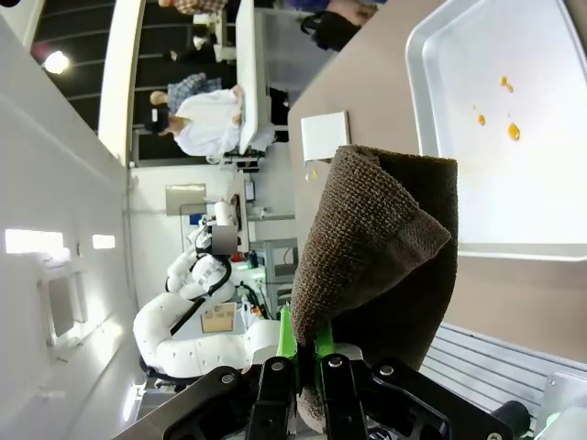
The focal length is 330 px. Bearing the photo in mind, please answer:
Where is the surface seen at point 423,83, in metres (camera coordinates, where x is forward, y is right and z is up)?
(0.473, 0.205, 0.226)

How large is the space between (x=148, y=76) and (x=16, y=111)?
417.4 centimetres

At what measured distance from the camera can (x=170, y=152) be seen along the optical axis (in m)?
5.88

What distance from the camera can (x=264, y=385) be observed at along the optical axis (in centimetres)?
9.2

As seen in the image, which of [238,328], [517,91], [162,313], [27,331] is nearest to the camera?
[517,91]

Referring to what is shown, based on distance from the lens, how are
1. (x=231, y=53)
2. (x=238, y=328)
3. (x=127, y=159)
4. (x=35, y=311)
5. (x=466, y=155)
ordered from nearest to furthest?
1. (x=466, y=155)
2. (x=35, y=311)
3. (x=238, y=328)
4. (x=231, y=53)
5. (x=127, y=159)

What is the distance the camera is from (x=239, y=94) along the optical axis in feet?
7.22

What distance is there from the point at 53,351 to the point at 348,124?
279.0 centimetres

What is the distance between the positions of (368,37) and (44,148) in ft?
9.48

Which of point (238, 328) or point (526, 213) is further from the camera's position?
point (238, 328)

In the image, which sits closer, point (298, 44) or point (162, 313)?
point (162, 313)

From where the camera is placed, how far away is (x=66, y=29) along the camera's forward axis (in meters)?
4.18

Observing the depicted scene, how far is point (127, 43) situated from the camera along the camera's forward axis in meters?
4.99

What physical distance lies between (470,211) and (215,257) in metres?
0.94

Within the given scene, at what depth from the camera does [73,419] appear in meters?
2.09

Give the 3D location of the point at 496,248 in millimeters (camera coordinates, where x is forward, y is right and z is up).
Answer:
(362, 251, -28)

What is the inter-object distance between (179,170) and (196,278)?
17.169 feet

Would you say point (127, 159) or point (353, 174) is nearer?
point (353, 174)

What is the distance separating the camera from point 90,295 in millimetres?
3256

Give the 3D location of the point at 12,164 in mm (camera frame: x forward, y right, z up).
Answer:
(1761, -2015, 440)

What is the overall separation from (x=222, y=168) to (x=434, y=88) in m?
6.02

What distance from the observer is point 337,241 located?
11.1cm

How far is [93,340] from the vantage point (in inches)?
120.47
